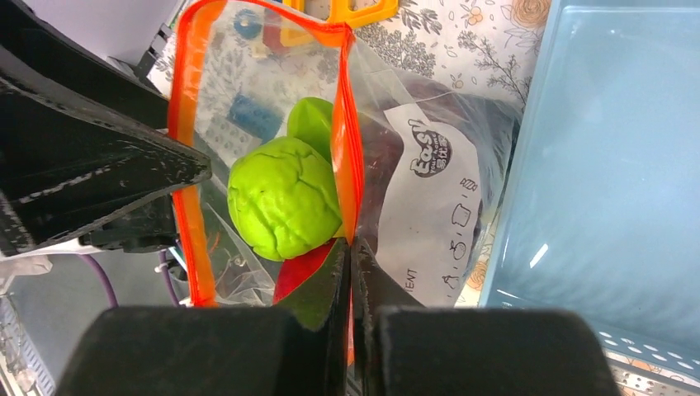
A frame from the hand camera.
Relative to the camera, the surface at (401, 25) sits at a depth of 37 cm.
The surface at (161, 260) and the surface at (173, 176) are 37 cm apart.
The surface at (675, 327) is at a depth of 28 cm.
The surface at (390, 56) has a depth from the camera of 38 cm.
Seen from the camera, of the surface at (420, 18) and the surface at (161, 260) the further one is the surface at (161, 260).
